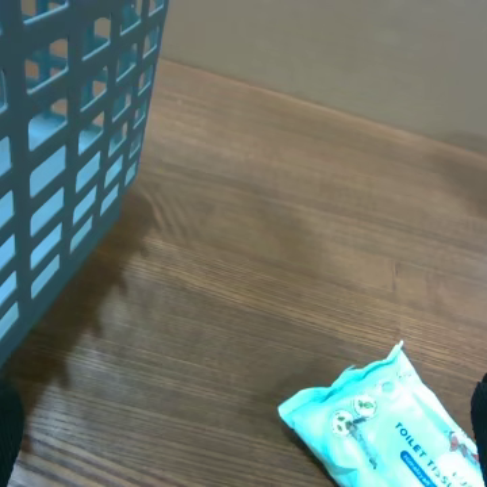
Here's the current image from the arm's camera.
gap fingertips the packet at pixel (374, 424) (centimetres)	15.1
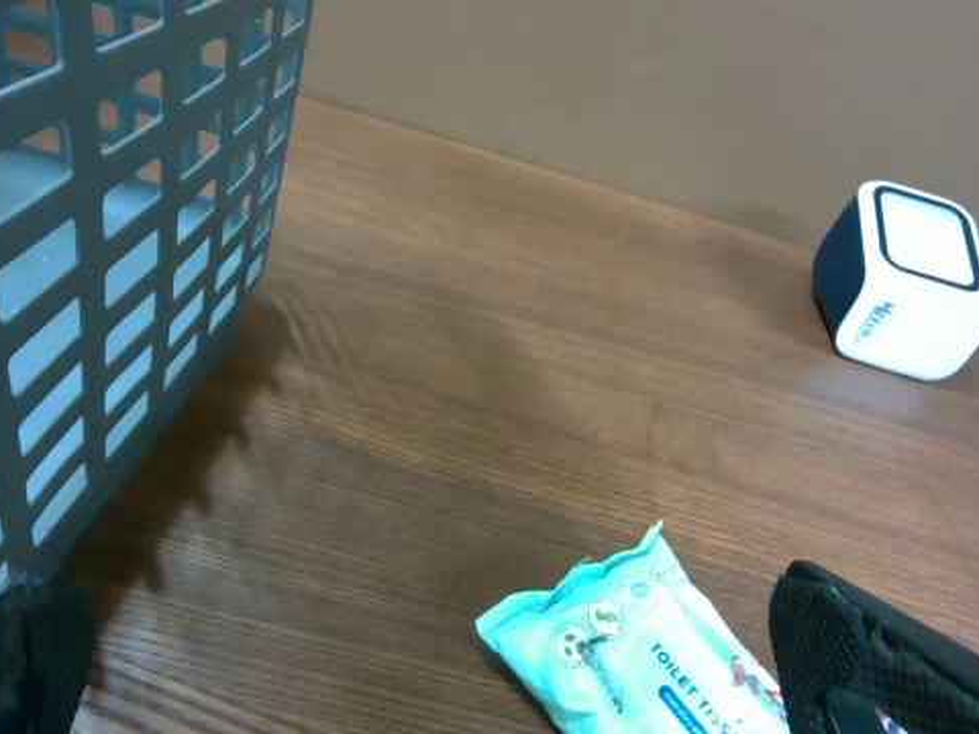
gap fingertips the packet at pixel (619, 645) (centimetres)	15.3
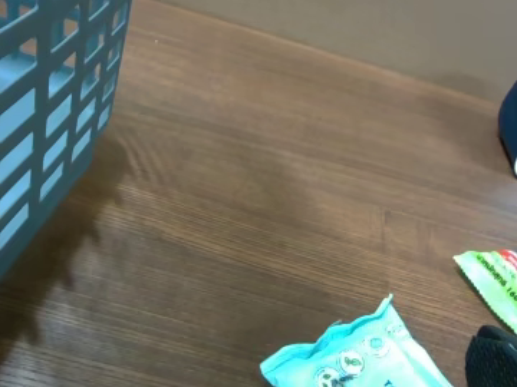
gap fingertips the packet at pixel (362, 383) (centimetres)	15.2
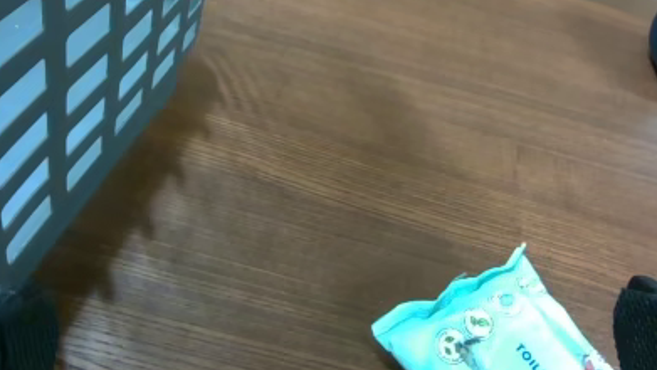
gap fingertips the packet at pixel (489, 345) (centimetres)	15.7
